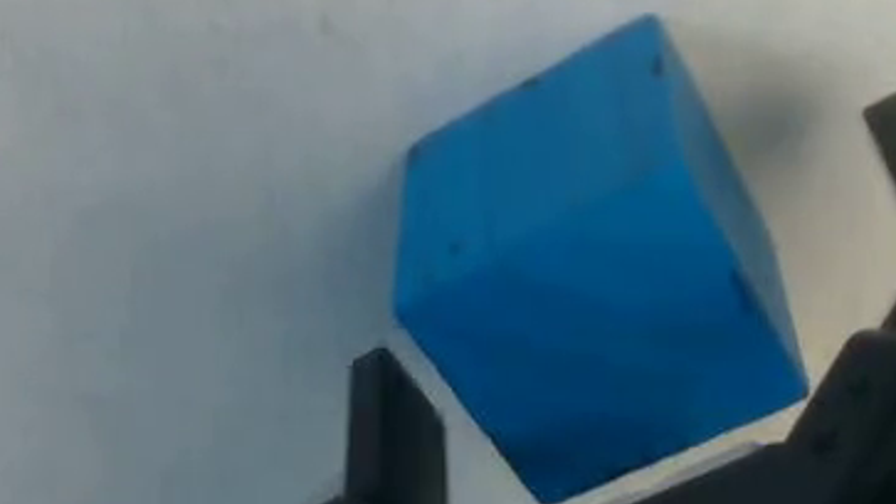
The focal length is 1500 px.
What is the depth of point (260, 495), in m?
0.324
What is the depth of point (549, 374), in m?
0.233
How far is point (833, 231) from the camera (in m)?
0.277
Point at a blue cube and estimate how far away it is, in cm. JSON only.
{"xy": [591, 287], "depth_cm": 22.2}
